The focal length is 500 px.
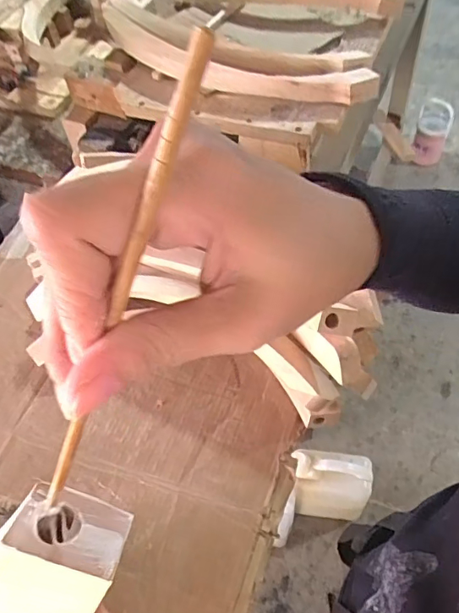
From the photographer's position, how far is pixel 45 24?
4.226ft

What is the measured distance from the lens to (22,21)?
1.262 m

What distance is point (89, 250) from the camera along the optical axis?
0.434ft

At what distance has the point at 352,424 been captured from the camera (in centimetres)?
143.6

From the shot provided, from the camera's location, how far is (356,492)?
1.129 meters

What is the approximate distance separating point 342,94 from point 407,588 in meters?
0.714

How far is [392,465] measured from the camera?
136.9cm

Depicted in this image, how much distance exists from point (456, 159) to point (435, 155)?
0.107m

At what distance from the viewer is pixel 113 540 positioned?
198 millimetres

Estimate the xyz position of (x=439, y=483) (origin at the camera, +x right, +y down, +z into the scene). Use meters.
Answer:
(0.594, 0.497, 1.313)

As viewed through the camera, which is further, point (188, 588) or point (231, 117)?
point (231, 117)

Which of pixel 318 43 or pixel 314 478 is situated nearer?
pixel 318 43

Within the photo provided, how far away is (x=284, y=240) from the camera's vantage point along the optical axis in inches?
6.39

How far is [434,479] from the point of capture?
1.323 metres

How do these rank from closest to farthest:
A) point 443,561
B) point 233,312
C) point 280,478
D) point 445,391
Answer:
point 233,312 < point 443,561 < point 280,478 < point 445,391

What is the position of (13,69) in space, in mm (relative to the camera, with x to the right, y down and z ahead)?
(-457, -498, 1161)

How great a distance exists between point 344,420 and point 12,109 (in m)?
1.154

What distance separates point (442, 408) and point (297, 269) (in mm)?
1436

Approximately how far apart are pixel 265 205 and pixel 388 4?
915mm

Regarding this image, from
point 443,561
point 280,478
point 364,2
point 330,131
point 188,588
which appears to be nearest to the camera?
point 443,561

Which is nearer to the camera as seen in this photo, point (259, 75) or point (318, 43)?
point (259, 75)

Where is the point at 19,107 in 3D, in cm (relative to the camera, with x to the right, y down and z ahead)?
(-45.7, -43.0, 118.5)

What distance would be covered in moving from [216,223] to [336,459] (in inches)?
42.96
